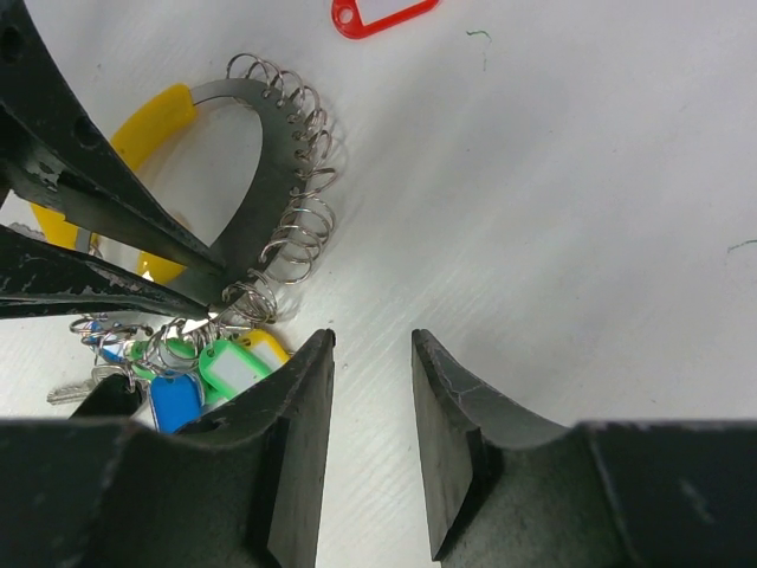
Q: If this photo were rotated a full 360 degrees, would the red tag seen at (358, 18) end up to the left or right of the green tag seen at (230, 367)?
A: right
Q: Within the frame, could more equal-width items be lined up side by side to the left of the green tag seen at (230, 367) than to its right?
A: no
